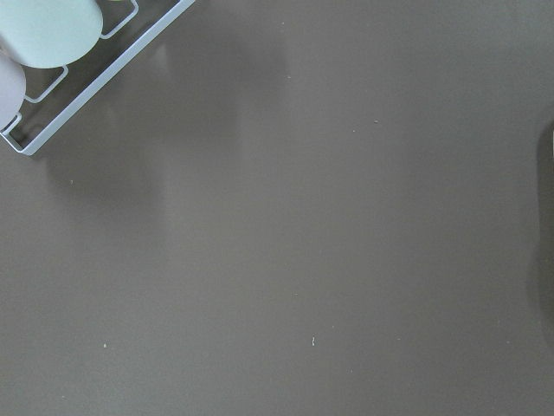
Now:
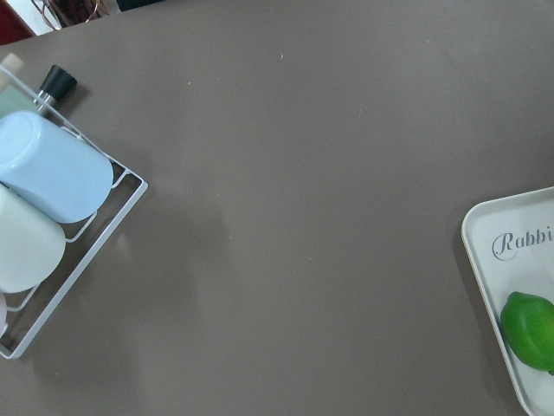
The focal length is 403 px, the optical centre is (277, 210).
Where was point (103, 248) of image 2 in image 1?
[139, 55]
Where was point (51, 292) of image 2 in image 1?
[74, 92]
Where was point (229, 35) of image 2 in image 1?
out of view
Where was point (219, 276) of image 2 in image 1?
[267, 116]
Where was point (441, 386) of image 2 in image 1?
[481, 284]
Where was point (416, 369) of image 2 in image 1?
[460, 261]
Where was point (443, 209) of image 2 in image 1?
[540, 99]
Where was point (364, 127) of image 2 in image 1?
out of view
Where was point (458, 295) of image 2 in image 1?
[527, 196]
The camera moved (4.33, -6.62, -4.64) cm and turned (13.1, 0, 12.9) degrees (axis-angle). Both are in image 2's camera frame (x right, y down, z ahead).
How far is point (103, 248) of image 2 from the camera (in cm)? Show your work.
Same point in image 1: (139, 55)
Lens distortion: small
Without the rotation = (139, 55) rotated by (-13.1, 0, -12.9) degrees = (126, 185)
Parallax in y = 185 − 248 = -63 px
Pixels from centre = 185 − 210 = -25 px
Depth = (focal length × move down − pixels from centre × move ahead) / parallax = (403 × (-6.62) − (-25) × (-4.64)) / (-63) = (-2667.86 − 116) / (-63) = -2783.86 / (-63) = 44.2 cm
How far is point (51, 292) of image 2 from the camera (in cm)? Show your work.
Same point in image 1: (74, 92)
Lens distortion: small
Without the rotation = (74, 92) rotated by (-13.1, 0, -12.9) degrees = (69, 233)
Parallax in y = 233 − 292 = -59 px
Pixels from centre = 233 − 210 = 23 px
Depth = (focal length × move down − pixels from centre × move ahead) / parallax = (403 × (-6.62) − 23 × (-4.64)) / (-59) = (-2667.86 − (-106.72)) / (-59) = -2561.14 / (-59) = 43.4 cm
